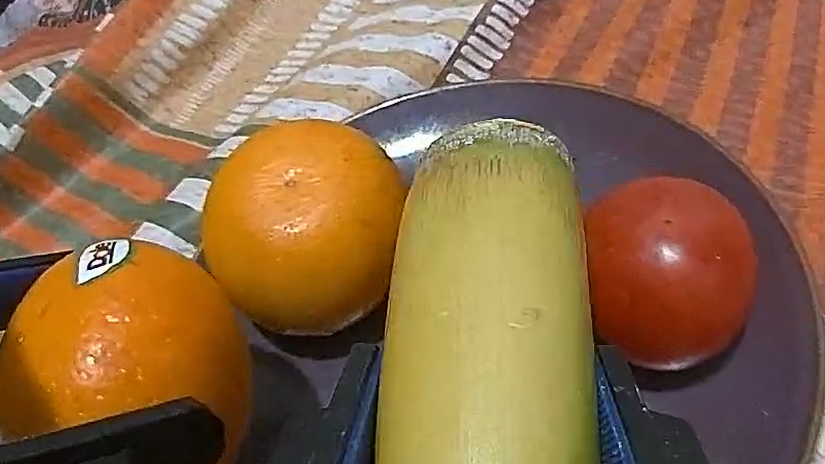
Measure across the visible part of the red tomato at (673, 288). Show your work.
Physical size ≈ 4.8 cm
Edge pixels: (665, 176), (679, 369)
Size in the image = sqrt((679 - 665)^2 + (369 - 176)^2) = 194 px
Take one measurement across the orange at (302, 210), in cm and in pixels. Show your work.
Physical size ≈ 6.1 cm
Edge pixels: (279, 331), (320, 121)
Size in the image = sqrt((320 - 279)^2 + (331 - 121)^2) = 214 px
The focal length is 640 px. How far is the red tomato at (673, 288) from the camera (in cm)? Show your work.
Depth = focal length * physical size / size in the image = 640 * 4.8 / 194 = 15.8 cm
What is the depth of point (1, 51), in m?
0.35
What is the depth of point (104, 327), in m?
0.11
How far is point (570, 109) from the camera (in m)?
0.22
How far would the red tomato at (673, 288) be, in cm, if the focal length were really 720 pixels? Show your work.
Depth = focal length * physical size / size in the image = 720 * 4.8 / 194 = 17.8 cm
